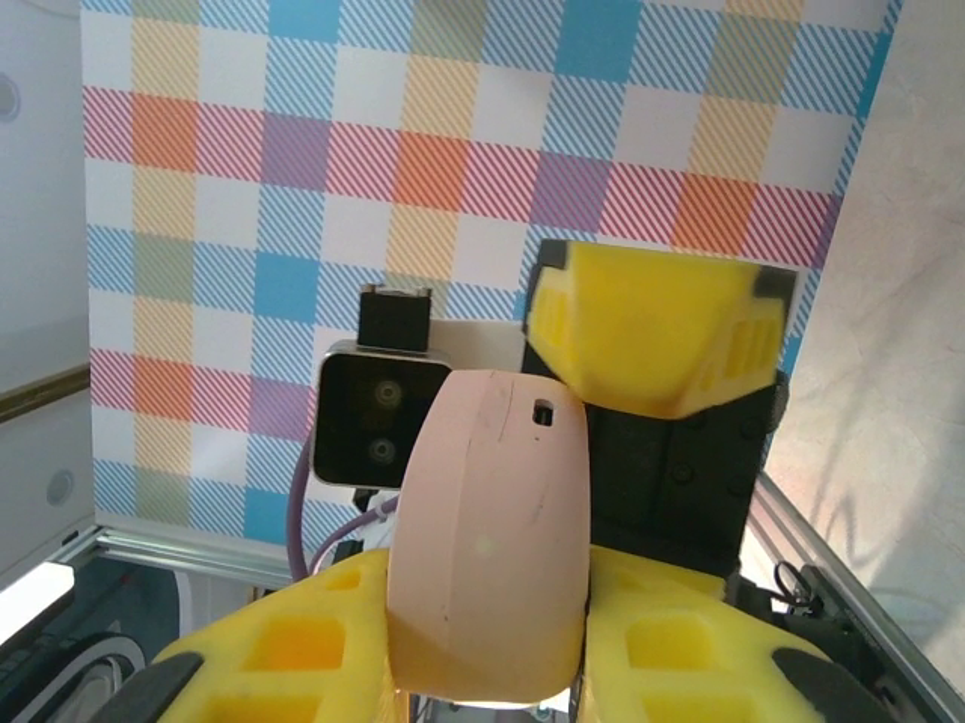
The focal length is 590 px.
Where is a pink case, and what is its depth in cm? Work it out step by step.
Position in the image: (490, 546)
Edge pixels: (397, 531), (588, 542)
Apparent size = √((588 − 397)² + (542 − 531)²) = 191 px
True size ≈ 2.6 cm
Distance from the camera = focal length × true size ÷ apparent size = 590 × 2.6 ÷ 191 = 8.0 cm
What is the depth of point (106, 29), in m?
0.731
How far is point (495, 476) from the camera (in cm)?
8.0
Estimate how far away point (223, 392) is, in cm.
84.1
